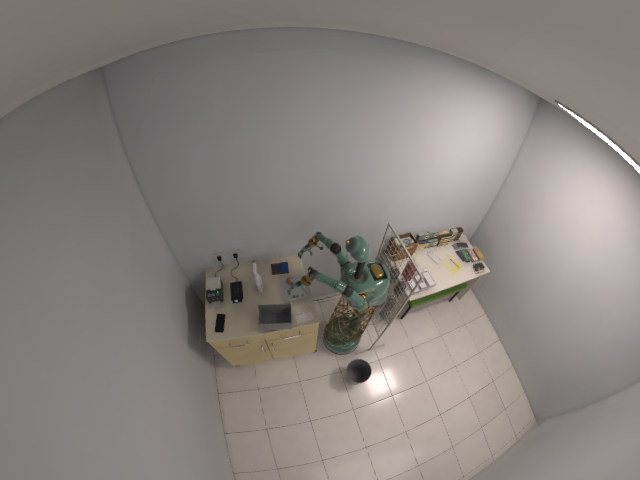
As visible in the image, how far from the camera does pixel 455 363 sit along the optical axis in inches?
88.69

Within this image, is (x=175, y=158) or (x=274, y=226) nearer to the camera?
(x=175, y=158)

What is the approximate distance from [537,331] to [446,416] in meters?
1.406

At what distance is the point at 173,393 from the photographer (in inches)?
44.52

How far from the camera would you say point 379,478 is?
56.48 inches

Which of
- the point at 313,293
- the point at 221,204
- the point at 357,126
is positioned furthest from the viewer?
the point at 313,293

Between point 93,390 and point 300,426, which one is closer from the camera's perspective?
point 93,390

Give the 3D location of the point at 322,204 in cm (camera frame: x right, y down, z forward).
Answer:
(1.9, -26.5, 179.6)

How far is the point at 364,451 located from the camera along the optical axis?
164.6cm

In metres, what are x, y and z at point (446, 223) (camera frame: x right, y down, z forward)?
(1.408, -0.184, 2.447)

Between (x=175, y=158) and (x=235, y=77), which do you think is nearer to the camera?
(x=235, y=77)

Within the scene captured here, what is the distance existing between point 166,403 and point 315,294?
199.3 cm

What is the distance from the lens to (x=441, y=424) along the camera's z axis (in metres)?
1.781

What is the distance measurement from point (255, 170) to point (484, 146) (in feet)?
6.448

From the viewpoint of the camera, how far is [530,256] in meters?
1.955

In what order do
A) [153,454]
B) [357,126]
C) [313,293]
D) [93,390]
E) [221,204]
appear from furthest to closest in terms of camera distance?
[313,293]
[221,204]
[357,126]
[153,454]
[93,390]

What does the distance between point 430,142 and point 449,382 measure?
244.7 centimetres

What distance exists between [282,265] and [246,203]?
64.8 centimetres

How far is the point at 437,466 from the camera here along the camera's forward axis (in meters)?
1.455

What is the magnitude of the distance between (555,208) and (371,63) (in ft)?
7.198

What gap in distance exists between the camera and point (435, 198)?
82.14 inches

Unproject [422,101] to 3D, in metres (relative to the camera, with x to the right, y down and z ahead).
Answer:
(0.681, -0.920, 1.332)

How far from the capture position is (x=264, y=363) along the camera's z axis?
7.329ft
